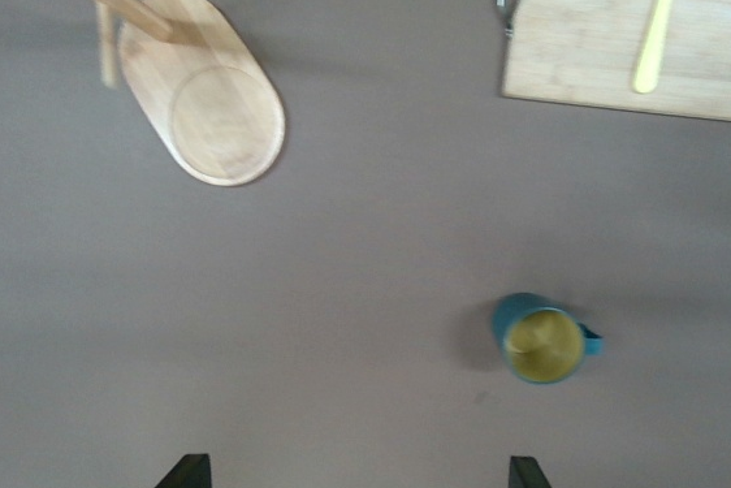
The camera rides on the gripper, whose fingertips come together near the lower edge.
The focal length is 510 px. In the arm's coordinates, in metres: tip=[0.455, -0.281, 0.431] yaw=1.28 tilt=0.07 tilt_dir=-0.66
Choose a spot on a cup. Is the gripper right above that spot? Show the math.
Cup: pixel (545, 344)
Going straight down, the gripper lands at: (392, 290)
Offset right in the picture ≈ 0.171 m
Offset up in the picture ≈ -0.055 m
Picture right, in the arm's axes = (cos(yaw), sin(yaw)) = (cos(1.28), sin(1.28)) = (0.287, 0.958)
Picture up, in the arm's axes = (-sin(yaw), cos(yaw)) = (-0.958, 0.287)
Move = offset right × picture right + offset up × picture up = 0.171 × (0.287, 0.958) + (-0.055) × (-0.958, 0.287) = (0.102, 0.148) m
Target = tip + move = (0.455, -0.281) + (0.102, 0.148) = (0.557, -0.133) m
Distance to move = √(0.102² + 0.148²) = 0.180 m
Lined up (within 0.02 m)? 0.180 ≥ 0.02, so no
